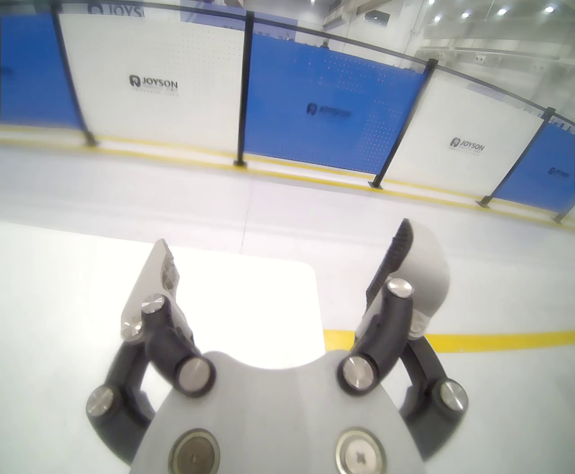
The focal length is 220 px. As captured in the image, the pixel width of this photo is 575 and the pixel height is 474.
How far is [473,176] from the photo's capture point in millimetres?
2279

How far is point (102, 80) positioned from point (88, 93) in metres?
0.20

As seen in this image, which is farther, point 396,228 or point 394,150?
point 394,150

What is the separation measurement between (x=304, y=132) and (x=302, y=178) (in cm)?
42.3

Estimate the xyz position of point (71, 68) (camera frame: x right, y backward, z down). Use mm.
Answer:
(-1753, -1621, -1342)

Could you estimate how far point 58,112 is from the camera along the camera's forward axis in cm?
184.8

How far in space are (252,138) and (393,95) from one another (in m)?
1.28

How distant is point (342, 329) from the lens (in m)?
1.08

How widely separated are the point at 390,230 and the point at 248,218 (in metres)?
1.13

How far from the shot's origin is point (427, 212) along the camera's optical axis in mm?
2021

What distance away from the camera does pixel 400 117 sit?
188.9 cm

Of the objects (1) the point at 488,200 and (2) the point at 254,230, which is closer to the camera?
(2) the point at 254,230

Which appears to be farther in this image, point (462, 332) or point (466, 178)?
point (466, 178)

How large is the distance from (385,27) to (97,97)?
246.9cm

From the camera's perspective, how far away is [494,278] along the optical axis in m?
1.52

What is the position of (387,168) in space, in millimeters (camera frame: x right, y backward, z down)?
(1078, -2198, -624)

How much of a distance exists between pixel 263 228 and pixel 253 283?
1.08 meters

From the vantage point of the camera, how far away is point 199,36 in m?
1.52

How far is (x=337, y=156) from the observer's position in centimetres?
212.7

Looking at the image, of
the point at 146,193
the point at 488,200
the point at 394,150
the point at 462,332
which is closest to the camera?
the point at 462,332

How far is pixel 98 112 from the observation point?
187.0 centimetres

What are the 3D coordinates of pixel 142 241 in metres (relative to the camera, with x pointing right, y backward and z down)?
(-0.829, -1.268, 0.073)

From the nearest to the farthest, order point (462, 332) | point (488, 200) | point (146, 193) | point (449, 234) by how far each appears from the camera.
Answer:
point (462, 332)
point (146, 193)
point (449, 234)
point (488, 200)
